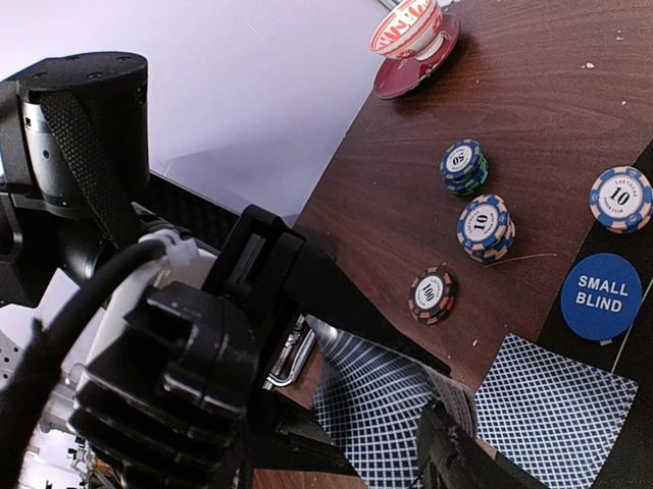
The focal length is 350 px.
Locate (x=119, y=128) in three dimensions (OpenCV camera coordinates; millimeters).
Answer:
(-81, -43, 110)

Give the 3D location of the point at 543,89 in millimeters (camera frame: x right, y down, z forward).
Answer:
(179, -129, 235)

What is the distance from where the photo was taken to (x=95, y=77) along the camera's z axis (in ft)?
0.312

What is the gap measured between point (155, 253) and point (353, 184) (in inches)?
14.65

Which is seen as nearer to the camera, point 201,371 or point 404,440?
point 201,371

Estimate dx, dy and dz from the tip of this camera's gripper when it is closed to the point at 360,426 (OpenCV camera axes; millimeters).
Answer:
(9, 12, 21)

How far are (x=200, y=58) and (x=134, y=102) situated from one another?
43.2 centimetres

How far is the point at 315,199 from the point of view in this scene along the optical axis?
503 millimetres

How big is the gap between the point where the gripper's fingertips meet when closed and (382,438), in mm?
22

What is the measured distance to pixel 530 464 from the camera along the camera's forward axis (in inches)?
5.30

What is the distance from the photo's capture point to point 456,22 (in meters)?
0.350

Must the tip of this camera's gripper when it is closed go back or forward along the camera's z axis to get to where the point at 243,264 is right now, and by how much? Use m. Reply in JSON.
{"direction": "forward", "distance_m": 0.035}

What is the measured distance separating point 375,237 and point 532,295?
0.181 m

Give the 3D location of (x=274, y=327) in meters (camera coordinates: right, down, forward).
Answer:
(-0.023, 0.035, 0.137)

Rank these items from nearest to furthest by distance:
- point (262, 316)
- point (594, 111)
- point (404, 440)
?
point (404, 440) < point (262, 316) < point (594, 111)

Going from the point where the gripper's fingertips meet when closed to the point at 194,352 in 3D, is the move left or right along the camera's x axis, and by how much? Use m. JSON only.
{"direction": "left", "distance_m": 0.021}

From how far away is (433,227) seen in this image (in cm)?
28.6

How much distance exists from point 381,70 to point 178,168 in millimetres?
340

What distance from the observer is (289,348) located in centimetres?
36.8

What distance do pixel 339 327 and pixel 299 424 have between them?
0.062 m

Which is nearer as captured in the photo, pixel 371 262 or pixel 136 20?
pixel 371 262

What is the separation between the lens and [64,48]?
0.356 m

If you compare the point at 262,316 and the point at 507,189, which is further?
the point at 507,189

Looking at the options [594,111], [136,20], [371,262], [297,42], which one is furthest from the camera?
[297,42]

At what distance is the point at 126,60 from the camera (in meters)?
0.116

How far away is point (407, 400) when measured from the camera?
99 mm

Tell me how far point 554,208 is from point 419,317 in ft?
0.409
